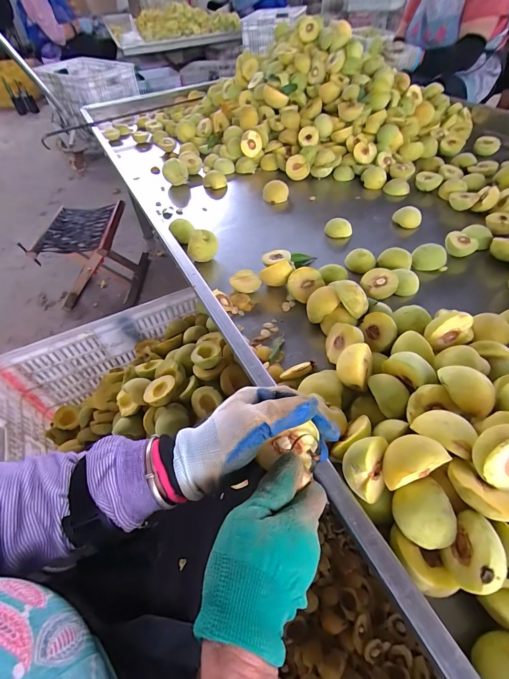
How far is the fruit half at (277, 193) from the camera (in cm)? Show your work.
Endpoints: (262, 192), (289, 192)
Real size ~ 6.3 cm
Size in the image = 289 - 262 = 27 px
Focal length ~ 310 px
Depth = focal length * real size / size in the image = 310 * 6.3 / 27 = 72.3 cm
